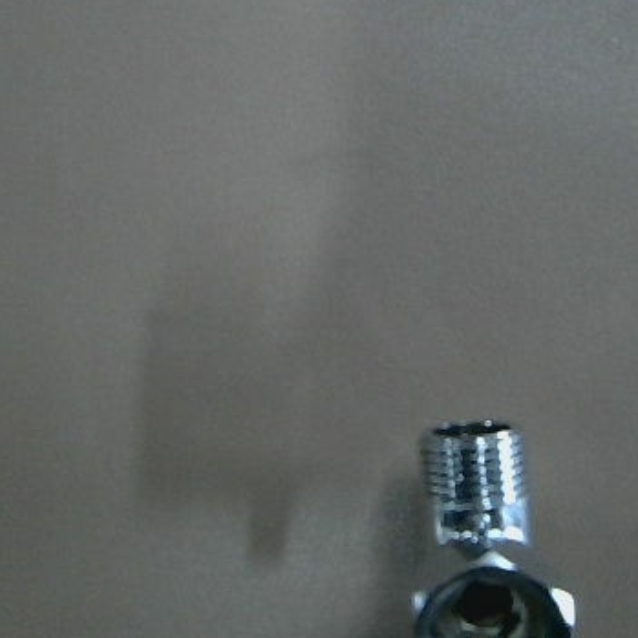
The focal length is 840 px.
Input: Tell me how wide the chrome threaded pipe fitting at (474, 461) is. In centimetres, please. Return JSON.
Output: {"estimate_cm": 1.8}
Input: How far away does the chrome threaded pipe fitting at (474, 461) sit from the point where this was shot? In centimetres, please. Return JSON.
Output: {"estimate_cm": 15.2}
